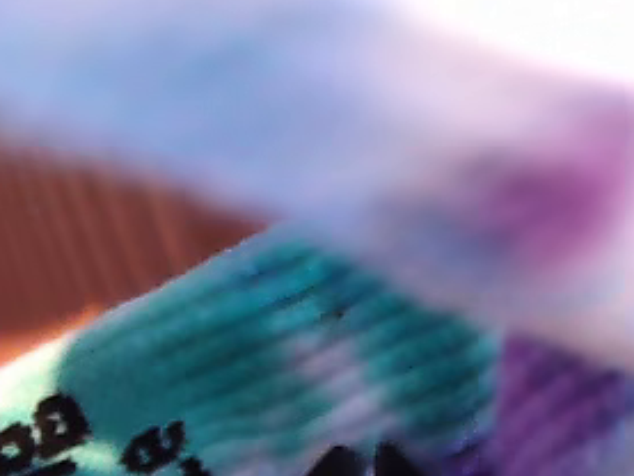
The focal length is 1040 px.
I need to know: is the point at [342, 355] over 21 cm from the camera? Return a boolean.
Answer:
False
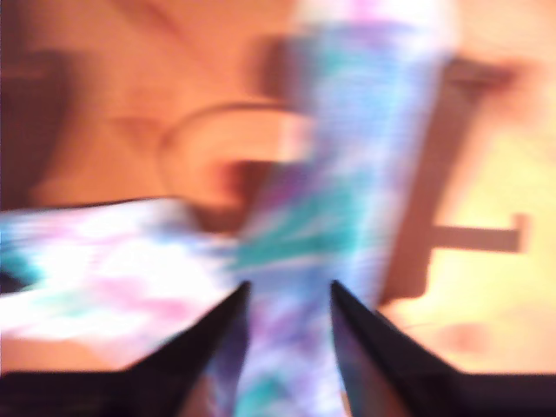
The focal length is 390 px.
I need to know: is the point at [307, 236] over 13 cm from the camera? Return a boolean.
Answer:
True
